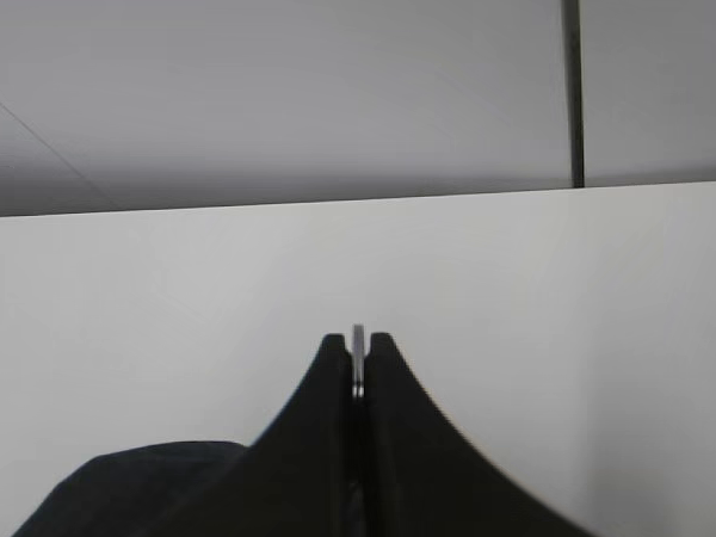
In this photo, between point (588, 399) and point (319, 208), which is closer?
point (588, 399)

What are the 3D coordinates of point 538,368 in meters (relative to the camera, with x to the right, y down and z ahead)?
(0.090, 0.050, 0.295)

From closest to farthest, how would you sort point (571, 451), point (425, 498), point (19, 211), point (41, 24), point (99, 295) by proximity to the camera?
point (425, 498), point (571, 451), point (41, 24), point (99, 295), point (19, 211)

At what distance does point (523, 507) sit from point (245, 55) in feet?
0.997

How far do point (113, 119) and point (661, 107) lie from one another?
0.341 metres

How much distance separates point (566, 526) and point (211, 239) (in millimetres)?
379

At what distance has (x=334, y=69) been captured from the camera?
1.029 ft

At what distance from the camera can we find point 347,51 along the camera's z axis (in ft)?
0.984

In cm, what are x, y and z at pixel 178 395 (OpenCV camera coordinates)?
(-11.0, 7.7, 36.2)

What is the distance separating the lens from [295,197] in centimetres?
44.2

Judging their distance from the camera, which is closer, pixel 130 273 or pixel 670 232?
pixel 670 232

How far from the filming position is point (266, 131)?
1.243 feet

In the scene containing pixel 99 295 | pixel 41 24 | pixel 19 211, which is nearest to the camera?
pixel 41 24

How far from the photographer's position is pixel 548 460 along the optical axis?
274 mm

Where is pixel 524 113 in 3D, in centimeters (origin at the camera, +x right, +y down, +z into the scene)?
(8.8, -8.2, 30.9)

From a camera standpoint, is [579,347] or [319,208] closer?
[579,347]

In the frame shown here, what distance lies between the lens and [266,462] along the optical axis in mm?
75

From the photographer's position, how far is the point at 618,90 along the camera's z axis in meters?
0.280

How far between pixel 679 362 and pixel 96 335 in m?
0.354

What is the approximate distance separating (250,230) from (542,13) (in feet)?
0.774

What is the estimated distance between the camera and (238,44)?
31.4 cm

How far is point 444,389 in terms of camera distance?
307 millimetres

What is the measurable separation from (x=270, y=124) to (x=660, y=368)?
258mm
